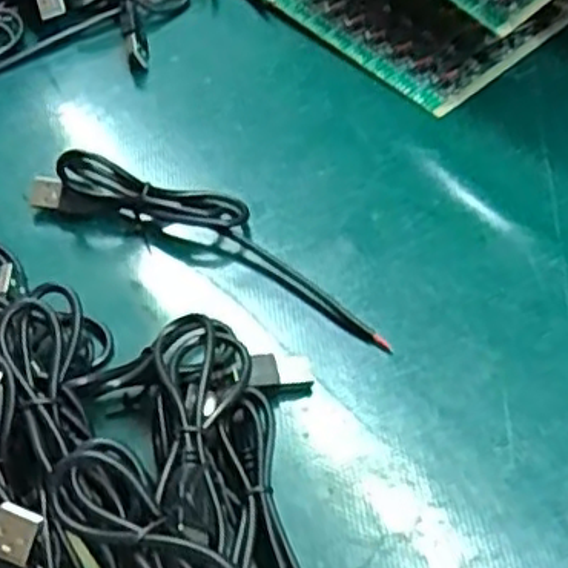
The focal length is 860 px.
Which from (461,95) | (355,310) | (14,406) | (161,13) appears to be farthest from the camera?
(161,13)

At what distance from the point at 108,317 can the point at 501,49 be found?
0.224 meters

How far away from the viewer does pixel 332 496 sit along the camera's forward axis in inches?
11.13

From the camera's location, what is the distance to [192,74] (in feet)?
1.348

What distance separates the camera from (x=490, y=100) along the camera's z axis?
1.304 ft

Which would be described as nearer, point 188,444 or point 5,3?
point 188,444

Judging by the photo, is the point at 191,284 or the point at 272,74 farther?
the point at 272,74

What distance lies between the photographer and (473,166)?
0.373 m

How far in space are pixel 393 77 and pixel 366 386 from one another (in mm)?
163

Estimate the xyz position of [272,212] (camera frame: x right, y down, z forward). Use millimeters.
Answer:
(-5, -29, 357)

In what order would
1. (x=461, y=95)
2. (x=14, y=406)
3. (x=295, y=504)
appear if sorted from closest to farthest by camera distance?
(x=14, y=406)
(x=295, y=504)
(x=461, y=95)

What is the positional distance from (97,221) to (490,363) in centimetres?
16.5

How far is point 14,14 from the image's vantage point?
421mm

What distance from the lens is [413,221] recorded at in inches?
13.93

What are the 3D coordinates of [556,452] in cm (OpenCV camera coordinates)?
(9.0, 5.6, 29.4)

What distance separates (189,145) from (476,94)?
0.131 m

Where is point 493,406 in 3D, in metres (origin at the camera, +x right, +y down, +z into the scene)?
(0.072, 0.042, 0.305)

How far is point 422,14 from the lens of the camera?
1.377ft

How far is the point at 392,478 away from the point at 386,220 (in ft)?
0.370

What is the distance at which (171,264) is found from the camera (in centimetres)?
34.5

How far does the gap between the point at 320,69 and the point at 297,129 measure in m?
0.042

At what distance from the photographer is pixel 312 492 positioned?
0.926 feet

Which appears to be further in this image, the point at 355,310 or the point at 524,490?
the point at 355,310
